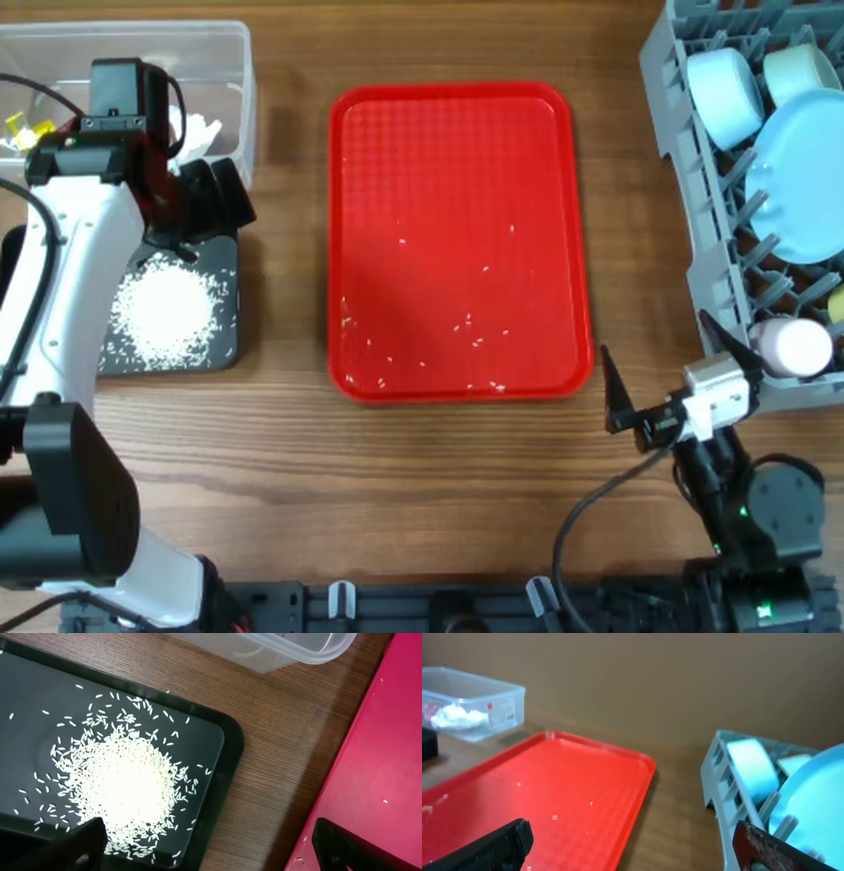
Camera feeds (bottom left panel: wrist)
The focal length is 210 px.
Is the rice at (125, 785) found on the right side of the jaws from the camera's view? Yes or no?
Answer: no
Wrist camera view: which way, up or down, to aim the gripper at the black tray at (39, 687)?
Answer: up
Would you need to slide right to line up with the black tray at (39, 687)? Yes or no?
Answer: no
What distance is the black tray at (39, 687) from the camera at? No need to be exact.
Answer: 19 cm
